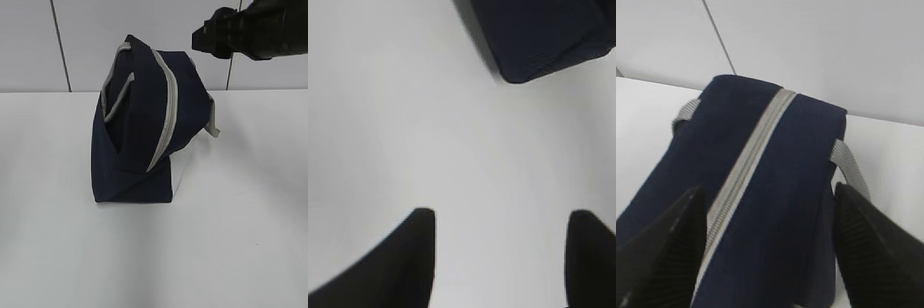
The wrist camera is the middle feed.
(1) Horizontal and vertical move so the jaws point at the bag at (559, 10)?
Solution: 4.7 cm to the right and 4.2 cm up
(2) Determine if the end effector, advanced 40 cm along its pointing direction, would still be short of the bag at (559, 10). Reply YES or NO.
Solution: NO
